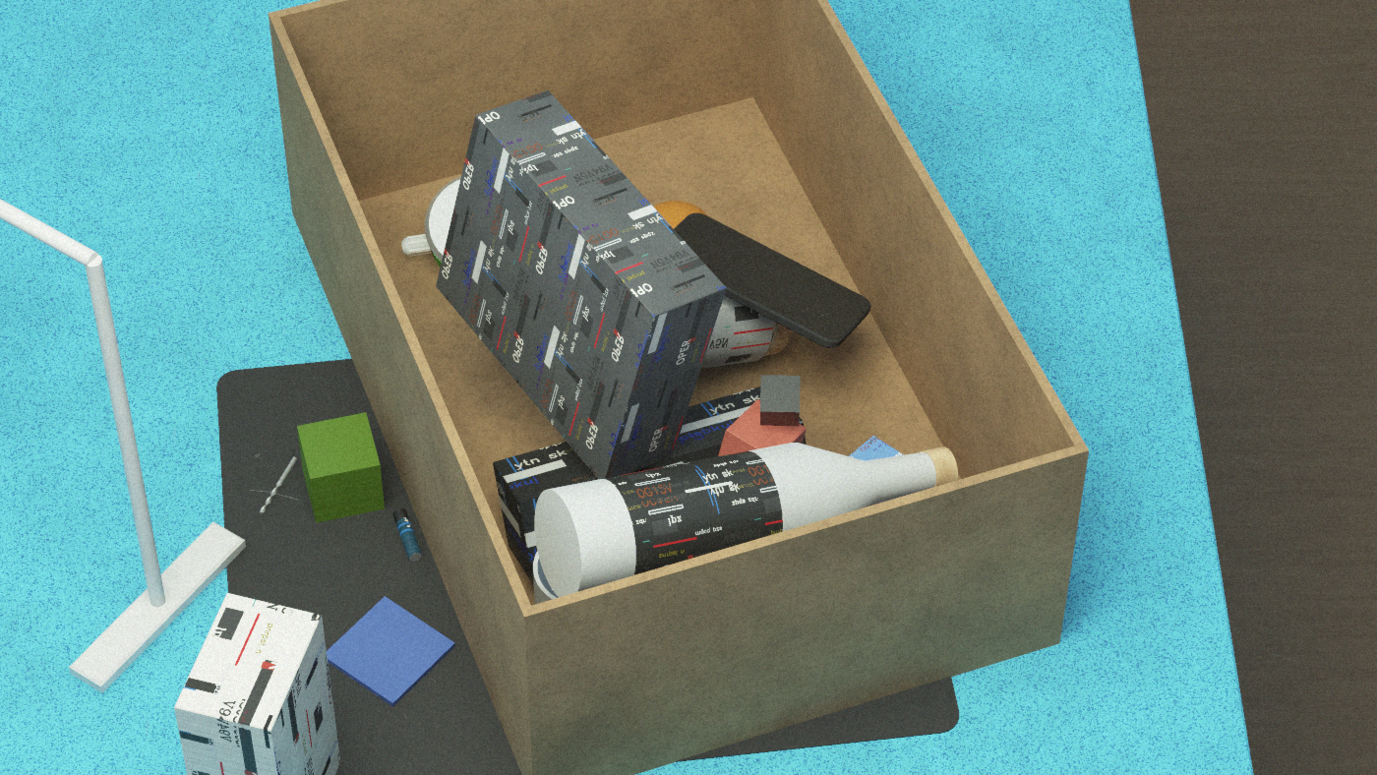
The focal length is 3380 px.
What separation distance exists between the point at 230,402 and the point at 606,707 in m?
0.461

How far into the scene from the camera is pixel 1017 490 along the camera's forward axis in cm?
227.4

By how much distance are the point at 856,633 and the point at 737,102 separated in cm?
61.4

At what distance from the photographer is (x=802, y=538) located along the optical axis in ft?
7.299

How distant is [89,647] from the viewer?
241.5 cm

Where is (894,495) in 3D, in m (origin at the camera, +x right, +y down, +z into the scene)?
(0.143, 0.075, 2.352)

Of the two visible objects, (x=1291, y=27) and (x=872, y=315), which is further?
(x=1291, y=27)

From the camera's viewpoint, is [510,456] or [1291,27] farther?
[1291,27]

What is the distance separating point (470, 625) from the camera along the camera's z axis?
2.401 metres

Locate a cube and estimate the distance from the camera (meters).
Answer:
(779, 400), 2.377 meters

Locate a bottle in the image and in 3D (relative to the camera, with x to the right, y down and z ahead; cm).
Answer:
(711, 507), at (1.5, 8.1, 226.5)

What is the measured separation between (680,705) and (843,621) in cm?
12.6

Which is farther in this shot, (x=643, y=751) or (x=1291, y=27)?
(x=1291, y=27)

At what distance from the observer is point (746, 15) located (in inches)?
106.98

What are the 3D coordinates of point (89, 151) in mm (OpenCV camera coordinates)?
(-488, -192, 2751)

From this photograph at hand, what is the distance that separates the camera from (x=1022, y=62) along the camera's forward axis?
9.268 ft

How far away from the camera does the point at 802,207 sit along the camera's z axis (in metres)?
2.712

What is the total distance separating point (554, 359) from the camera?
238.9cm

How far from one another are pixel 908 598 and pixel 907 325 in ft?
0.994
